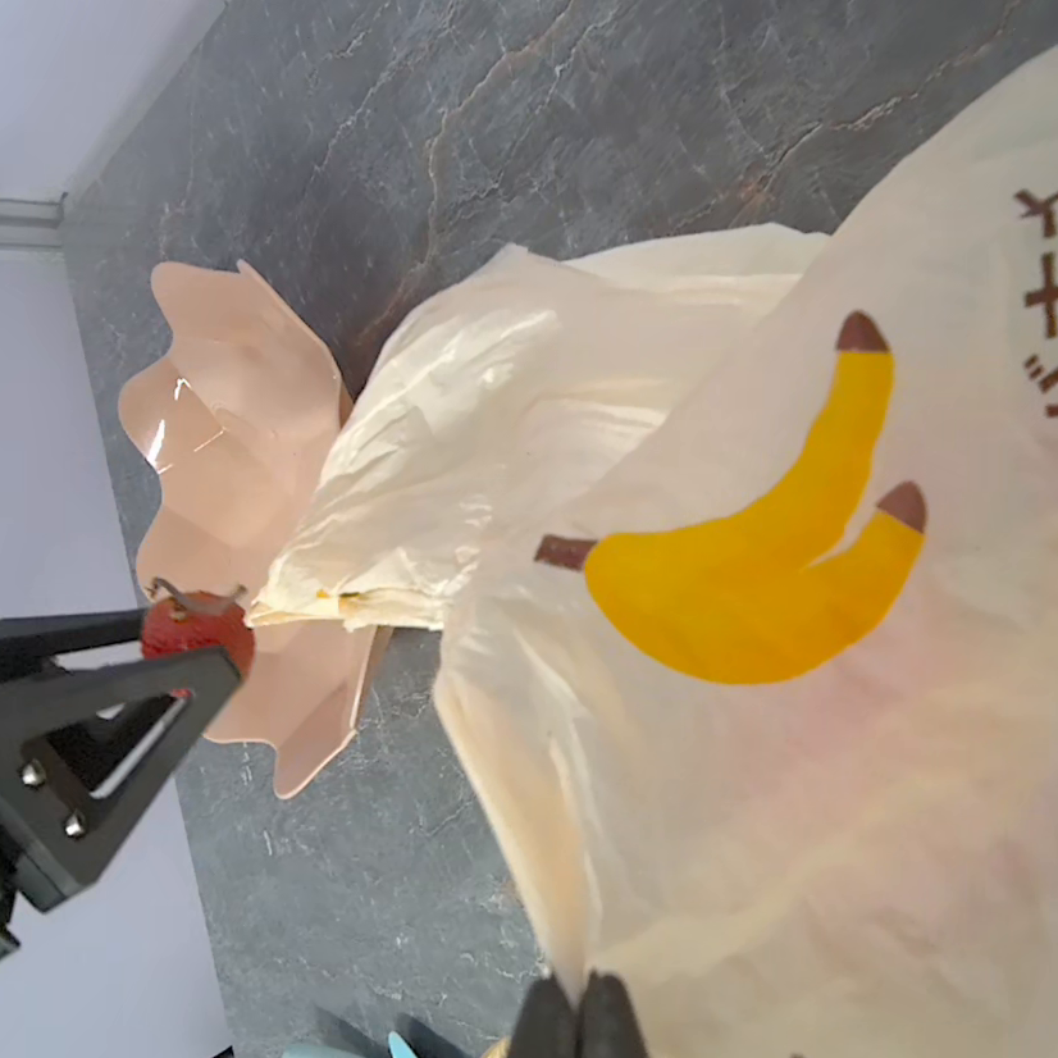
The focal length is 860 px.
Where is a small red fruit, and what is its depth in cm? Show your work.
Pixel: (194, 619)
Edge pixels: (145, 618), (254, 640)
Size in pixels = √((254 − 145)² + (640 − 618)²) = 111 px
Physical size ≈ 3.8 cm
Depth = focal length × physical size ÷ size in pixels = 860 × 3.8 ÷ 111 = 29.4 cm
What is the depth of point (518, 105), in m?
0.337
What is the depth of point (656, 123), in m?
0.295
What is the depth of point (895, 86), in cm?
23.9
